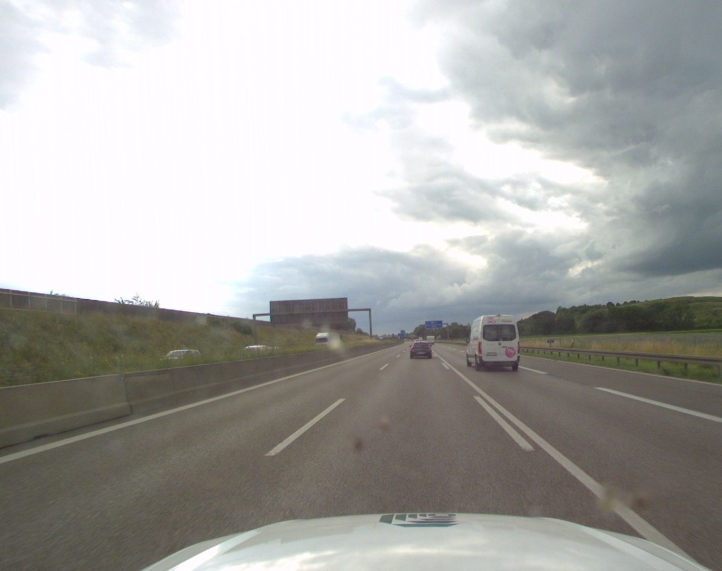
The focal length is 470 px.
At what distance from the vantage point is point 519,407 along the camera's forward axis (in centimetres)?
962

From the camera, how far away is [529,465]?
5.14 meters

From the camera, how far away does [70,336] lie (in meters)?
48.6

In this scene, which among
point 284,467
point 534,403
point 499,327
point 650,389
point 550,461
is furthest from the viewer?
point 499,327

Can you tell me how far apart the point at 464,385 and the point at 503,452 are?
357 inches

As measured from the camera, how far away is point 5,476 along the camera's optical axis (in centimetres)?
584

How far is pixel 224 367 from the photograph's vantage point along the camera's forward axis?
15.9 metres

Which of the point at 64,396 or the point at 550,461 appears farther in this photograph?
the point at 64,396

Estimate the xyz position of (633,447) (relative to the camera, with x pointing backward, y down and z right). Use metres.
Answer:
(-5.72, 2.14, 3.67)

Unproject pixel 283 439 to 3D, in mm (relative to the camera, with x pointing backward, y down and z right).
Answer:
(-7279, 2393, -1190)

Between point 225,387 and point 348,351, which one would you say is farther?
point 348,351

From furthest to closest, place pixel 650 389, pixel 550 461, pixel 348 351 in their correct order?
pixel 348 351, pixel 650 389, pixel 550 461

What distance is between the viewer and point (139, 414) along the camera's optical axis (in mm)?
10707

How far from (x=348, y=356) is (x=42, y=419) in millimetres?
33309

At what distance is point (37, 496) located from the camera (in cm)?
497

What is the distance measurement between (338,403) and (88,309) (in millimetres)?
56368

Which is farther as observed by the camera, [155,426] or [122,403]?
[122,403]

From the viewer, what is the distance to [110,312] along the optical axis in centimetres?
6229

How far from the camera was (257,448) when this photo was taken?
673 centimetres

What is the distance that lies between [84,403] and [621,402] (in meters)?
11.2

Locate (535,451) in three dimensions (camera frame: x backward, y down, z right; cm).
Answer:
(-578, 216, 232)

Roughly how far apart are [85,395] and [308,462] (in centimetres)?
585

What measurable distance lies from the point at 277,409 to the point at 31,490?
228 inches
